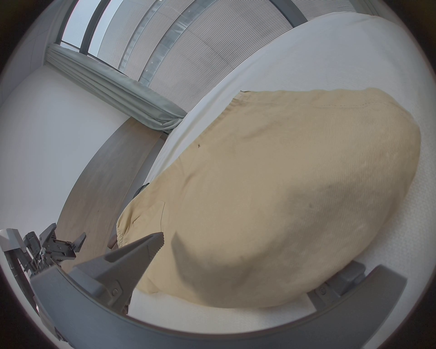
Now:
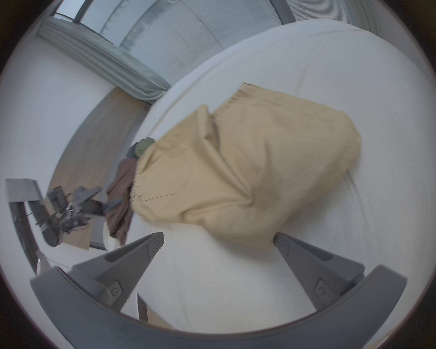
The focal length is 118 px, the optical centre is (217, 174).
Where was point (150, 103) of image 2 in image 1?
[167, 132]
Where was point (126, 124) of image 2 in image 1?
[141, 157]
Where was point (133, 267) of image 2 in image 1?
on the gripper
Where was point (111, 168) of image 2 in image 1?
[124, 205]
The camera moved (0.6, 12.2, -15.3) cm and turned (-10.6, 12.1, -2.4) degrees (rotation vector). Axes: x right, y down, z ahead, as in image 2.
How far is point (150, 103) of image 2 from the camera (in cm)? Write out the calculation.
Same point in image 1: (167, 132)
Lens distortion: too large to triangulate
Depth by eye ~ 106.4 cm
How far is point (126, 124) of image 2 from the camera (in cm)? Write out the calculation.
Same point in image 1: (141, 157)
Lens distortion: too large to triangulate
Depth by eye ~ 86.9 cm
